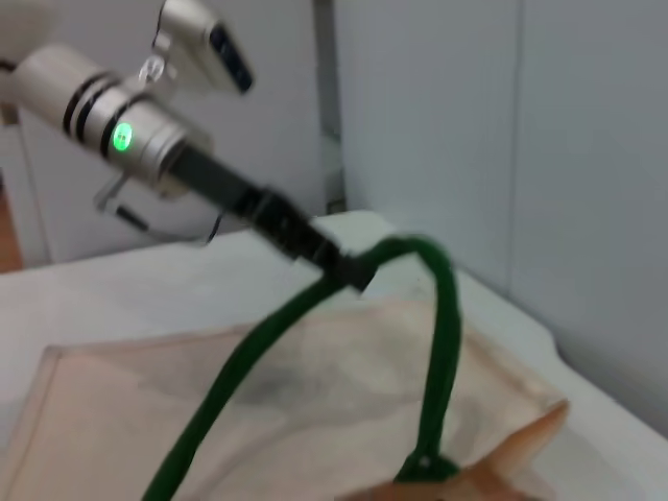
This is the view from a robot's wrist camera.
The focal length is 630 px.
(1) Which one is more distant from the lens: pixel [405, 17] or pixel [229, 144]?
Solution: pixel [229, 144]
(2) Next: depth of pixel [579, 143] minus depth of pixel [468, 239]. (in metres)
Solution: -0.180 m
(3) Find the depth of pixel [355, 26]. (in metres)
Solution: 0.815 m
